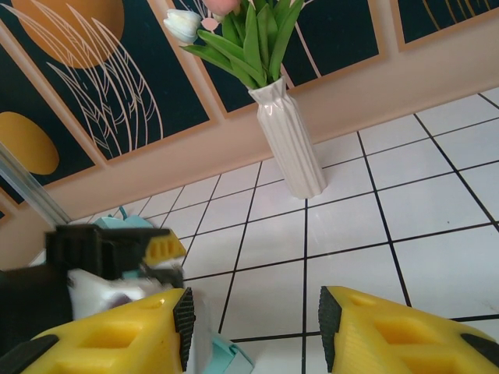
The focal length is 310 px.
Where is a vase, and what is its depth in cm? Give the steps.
Pixel: (292, 148)
Edge pixels: (269, 147), (308, 132)
Size in pixels = sqrt((308 - 269)**2 + (147 - 132)**2) = 42 px
Real size ~ 5.8 cm
Distance = focal length * real size / size in pixels = 310 * 5.8 / 42 = 42.8 cm
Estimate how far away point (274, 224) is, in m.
0.46
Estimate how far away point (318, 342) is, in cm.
28.8
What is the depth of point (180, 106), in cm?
66.0
